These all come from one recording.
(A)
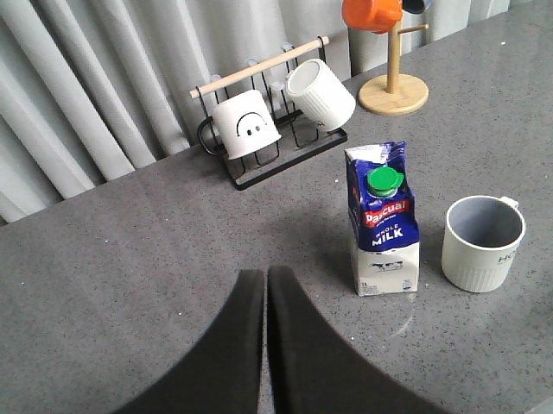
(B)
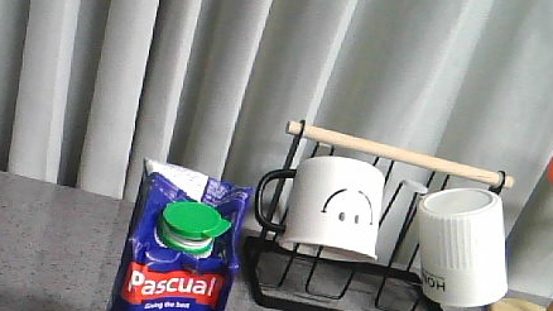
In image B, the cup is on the right.
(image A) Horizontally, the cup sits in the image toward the right.
